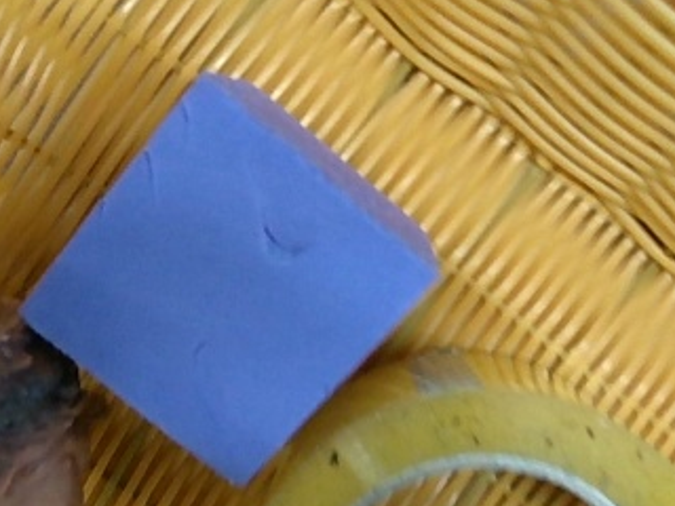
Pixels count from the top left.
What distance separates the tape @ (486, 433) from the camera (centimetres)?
I'd estimate 16.4 centimetres.

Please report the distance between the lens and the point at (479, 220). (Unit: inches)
I'd estimate 8.0 inches.

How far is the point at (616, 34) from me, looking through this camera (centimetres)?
Approximately 16.2 centimetres.

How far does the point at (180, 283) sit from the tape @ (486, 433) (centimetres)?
Around 6.9 centimetres.

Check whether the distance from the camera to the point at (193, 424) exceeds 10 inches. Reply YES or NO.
NO.

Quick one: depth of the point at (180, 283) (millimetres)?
Roughly 145 millimetres.

